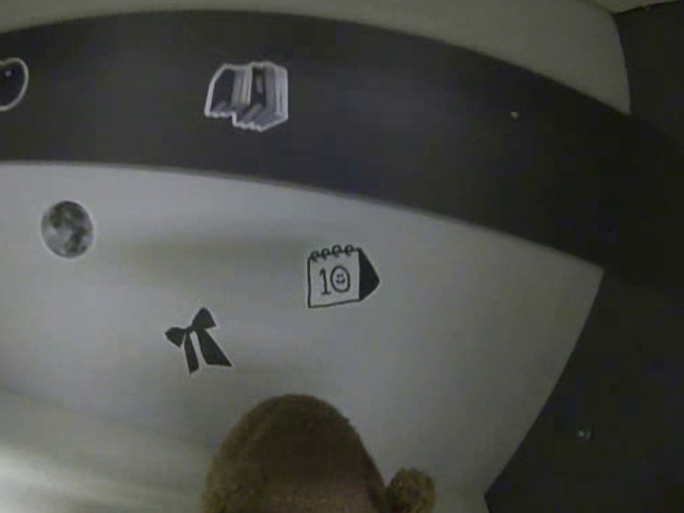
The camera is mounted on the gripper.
the surface at (156, 85) depth from viewpoint	22.8 cm
the surface at (314, 258) distance from lens	25.2 cm
the surface at (305, 279) observed depth	25.4 cm
viewer distance to the surface at (429, 306)	26.1 cm
depth to the surface at (503, 150)	24.6 cm
the surface at (358, 134) depth value	24.1 cm
